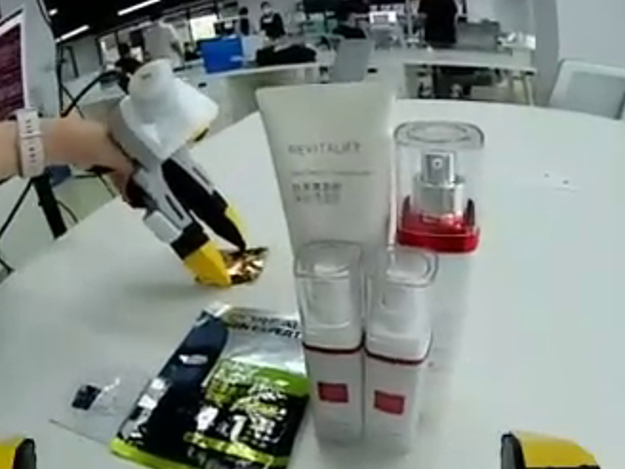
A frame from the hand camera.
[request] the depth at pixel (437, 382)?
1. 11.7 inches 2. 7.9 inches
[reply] 2. 7.9 inches
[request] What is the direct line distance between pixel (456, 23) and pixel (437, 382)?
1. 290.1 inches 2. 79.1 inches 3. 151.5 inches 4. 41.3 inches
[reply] 3. 151.5 inches
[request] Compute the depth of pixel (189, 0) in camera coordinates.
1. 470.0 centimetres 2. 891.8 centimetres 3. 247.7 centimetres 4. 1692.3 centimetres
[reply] 1. 470.0 centimetres
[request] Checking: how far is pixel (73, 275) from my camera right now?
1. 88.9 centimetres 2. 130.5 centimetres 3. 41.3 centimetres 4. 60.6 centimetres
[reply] 3. 41.3 centimetres
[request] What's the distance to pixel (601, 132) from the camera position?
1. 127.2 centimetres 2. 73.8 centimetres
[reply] 2. 73.8 centimetres
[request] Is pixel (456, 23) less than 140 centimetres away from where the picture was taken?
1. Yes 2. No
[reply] 2. No
